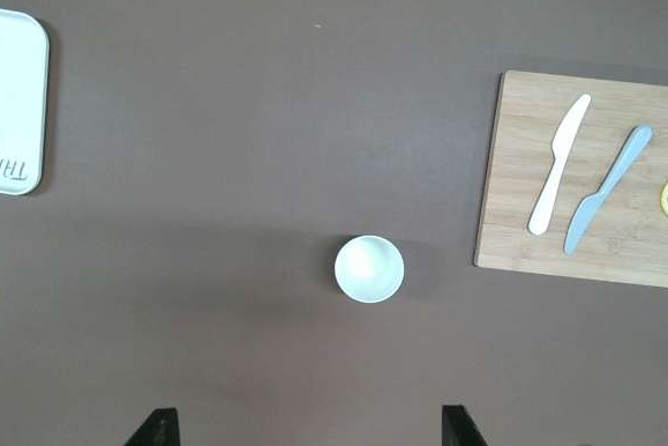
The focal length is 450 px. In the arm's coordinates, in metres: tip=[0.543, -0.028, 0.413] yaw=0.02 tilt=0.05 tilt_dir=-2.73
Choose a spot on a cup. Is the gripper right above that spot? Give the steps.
Cup: pixel (368, 265)
Where the gripper would land: (341, 261)
Offset right in the picture ≈ 0.033 m
Offset up in the picture ≈ -0.014 m
Picture right, in the arm's axes = (cos(yaw), sin(yaw)) = (cos(0.02), sin(0.02)) = (1.000, 0.020)
Picture up, in the arm's axes = (-sin(yaw), cos(yaw)) = (-0.020, 1.000)
Move = offset right × picture right + offset up × picture up = 0.033 × (1.000, 0.020) + (-0.014) × (-0.020, 1.000) = (0.033, -0.013) m
Target = tip + move = (0.543, -0.028) + (0.033, -0.013) = (0.576, -0.041) m
Length of the move = √(0.033² + (-0.013)²) = 0.035 m
Lined up (within 0.02 m)? 0.035 ≥ 0.02, so no
